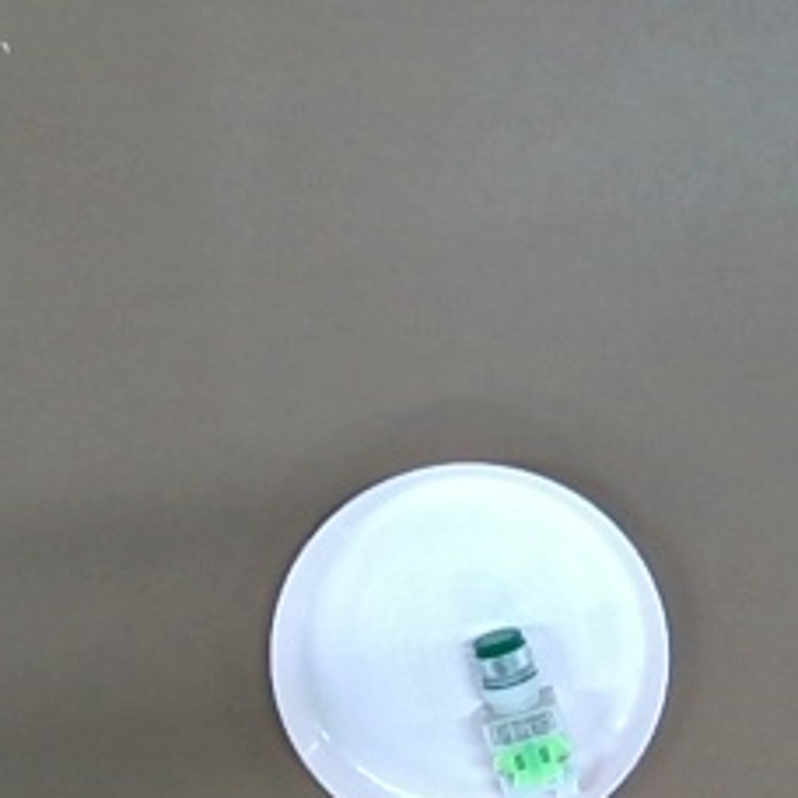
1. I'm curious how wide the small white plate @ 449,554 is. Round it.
The small white plate @ 449,554: about 18 centimeters.
